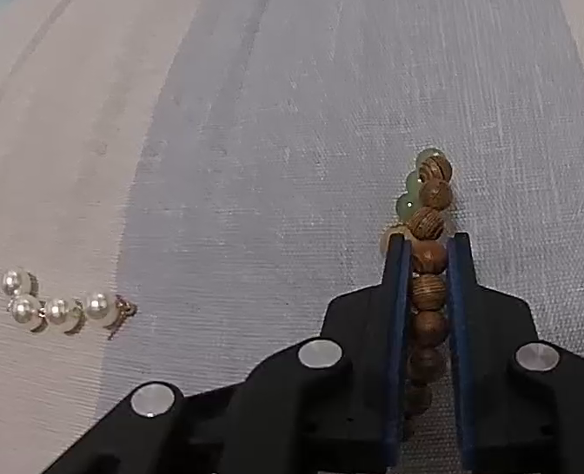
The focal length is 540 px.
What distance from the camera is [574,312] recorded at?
0.407ft

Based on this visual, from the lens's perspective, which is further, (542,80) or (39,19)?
(39,19)

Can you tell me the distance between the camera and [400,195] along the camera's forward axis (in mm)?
151

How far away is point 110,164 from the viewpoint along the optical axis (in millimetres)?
186

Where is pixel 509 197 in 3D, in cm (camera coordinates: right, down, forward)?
(6.1, -1.0, 14.1)

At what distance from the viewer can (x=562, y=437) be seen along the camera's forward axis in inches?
2.31

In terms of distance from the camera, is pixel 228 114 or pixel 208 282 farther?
pixel 228 114

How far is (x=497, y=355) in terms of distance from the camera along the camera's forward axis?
7.9cm

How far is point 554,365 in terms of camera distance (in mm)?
71

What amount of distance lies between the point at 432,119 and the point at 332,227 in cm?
4.7

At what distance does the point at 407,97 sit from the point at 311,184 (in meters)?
0.042

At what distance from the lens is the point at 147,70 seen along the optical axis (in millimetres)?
203

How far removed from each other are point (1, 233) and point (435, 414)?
165 millimetres

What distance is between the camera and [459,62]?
16.5 cm

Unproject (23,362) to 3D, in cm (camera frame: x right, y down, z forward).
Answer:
(-9.3, 4.6, 16.3)

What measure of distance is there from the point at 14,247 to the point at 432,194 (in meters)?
0.151

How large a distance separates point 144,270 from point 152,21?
0.117m

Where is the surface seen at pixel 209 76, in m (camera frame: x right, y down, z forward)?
(-0.032, -0.057, 0.192)

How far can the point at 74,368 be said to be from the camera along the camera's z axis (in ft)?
0.516

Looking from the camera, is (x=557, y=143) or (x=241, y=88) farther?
(x=241, y=88)

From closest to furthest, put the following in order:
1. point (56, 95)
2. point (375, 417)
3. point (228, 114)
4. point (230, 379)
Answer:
point (375, 417), point (230, 379), point (228, 114), point (56, 95)

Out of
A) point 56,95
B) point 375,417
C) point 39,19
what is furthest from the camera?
point 39,19

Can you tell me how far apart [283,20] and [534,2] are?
97 millimetres
